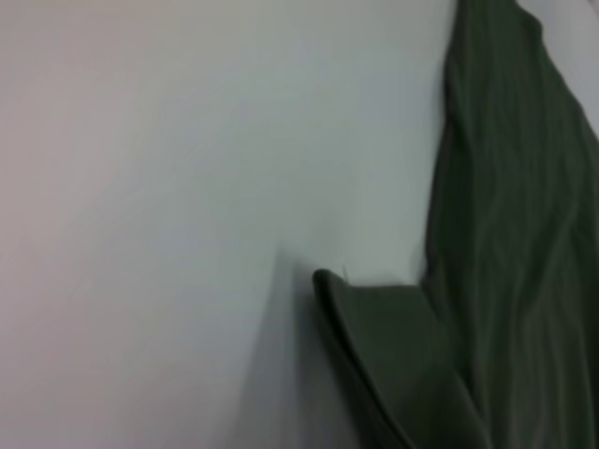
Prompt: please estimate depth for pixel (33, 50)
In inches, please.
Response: 6.4in

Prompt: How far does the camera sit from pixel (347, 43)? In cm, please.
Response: 30.2cm

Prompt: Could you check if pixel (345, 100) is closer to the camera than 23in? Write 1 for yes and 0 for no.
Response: 1

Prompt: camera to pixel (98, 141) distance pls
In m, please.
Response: 0.169m

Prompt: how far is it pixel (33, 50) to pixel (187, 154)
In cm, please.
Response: 5.5cm

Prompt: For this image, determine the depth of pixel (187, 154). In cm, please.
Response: 19.4cm

